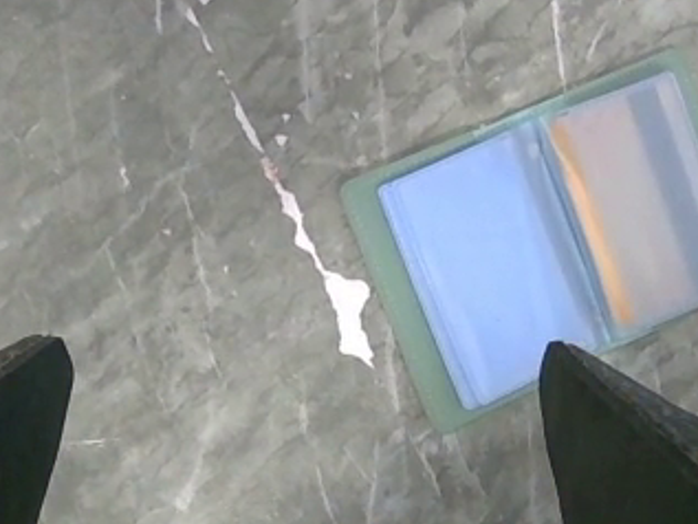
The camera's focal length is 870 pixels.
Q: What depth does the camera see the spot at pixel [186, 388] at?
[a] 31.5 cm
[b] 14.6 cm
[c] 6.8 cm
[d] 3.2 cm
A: a
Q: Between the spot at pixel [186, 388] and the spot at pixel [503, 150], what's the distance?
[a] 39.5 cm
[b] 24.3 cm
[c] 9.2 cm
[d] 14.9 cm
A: d
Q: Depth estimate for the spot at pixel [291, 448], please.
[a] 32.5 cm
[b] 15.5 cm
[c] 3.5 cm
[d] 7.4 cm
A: a
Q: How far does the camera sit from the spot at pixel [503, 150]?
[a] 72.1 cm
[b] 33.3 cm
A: b
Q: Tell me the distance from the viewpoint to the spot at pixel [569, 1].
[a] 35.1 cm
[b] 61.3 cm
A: a
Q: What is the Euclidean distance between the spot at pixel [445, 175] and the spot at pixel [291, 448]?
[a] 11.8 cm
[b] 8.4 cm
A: a
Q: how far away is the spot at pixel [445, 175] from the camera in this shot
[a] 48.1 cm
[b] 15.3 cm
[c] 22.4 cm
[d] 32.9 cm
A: d
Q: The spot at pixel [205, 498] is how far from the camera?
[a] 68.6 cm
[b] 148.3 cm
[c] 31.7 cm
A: c
